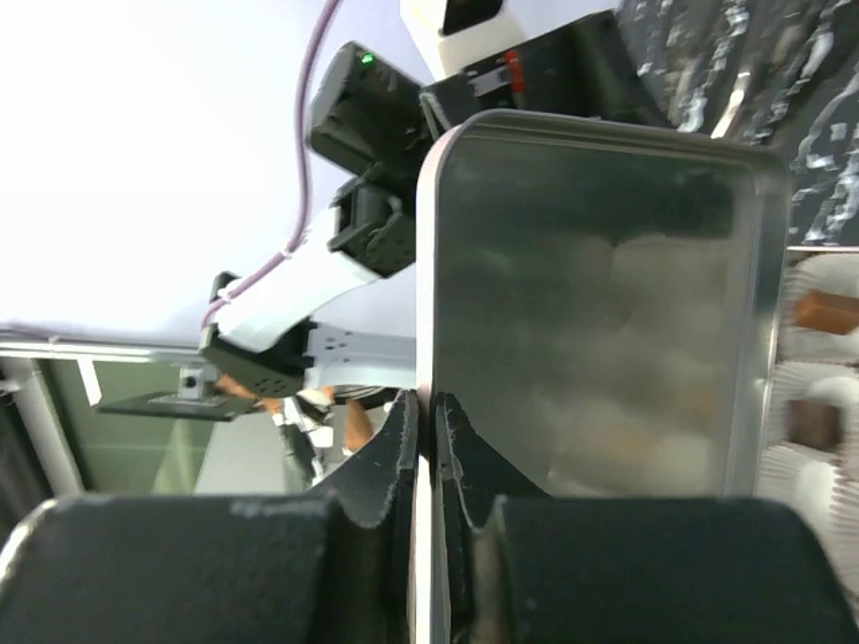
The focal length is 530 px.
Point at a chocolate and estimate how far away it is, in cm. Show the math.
Position in the image: (815, 419)
Opposite edges: (815, 448), (817, 400)
Span in the image = sqrt((817 - 815)^2 + (448 - 400)^2) = 48 px
Real span ≈ 2.9 cm
Distance = focal length * real span / span in the image = 530 * 2.9 / 48 = 32.0 cm
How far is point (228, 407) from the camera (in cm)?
93.8
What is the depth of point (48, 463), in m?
2.859
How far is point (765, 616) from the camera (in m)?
0.029
